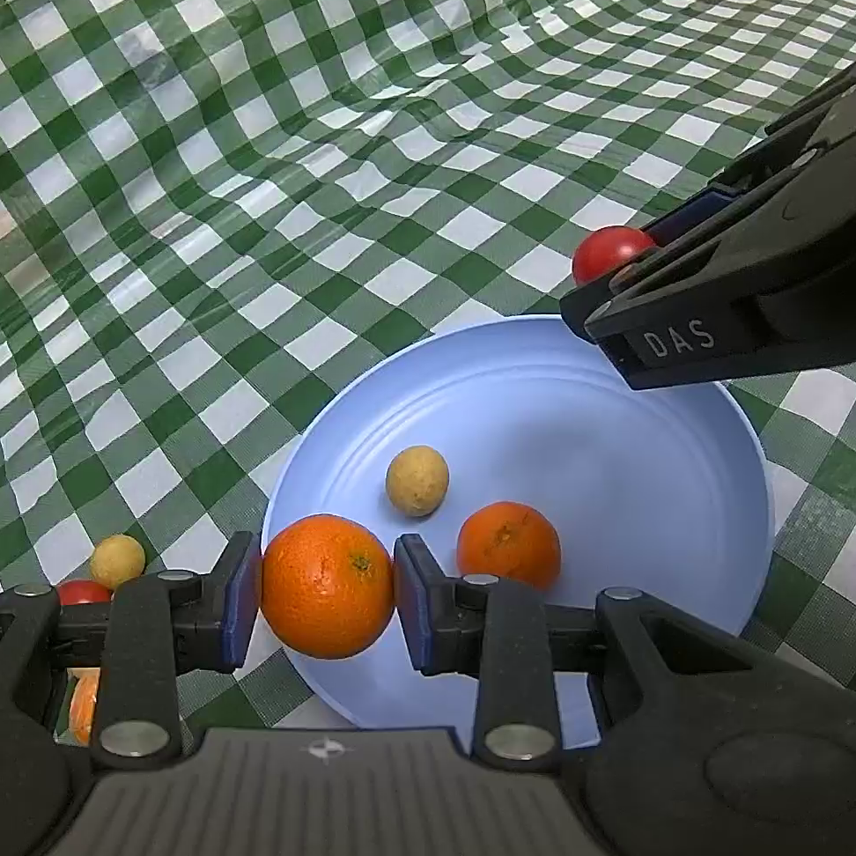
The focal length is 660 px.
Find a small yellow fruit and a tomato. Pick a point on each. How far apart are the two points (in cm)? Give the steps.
Small yellow fruit: at (415, 483), depth ≈ 26.6 cm
Tomato: at (605, 248), depth ≈ 19.6 cm
Difference in the image plane ≈ 10.1 cm
Depth difference = 26.6 − 19.6 = 7.0 cm
Straight-line distance = √(difference in the image plane² + depth difference²) = √(10.1² + 7.0²) = 12.3 cm
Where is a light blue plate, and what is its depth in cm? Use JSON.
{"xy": [649, 483], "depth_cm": 24.6}
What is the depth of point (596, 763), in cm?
5.3
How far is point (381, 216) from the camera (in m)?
0.449
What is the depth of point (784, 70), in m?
0.441
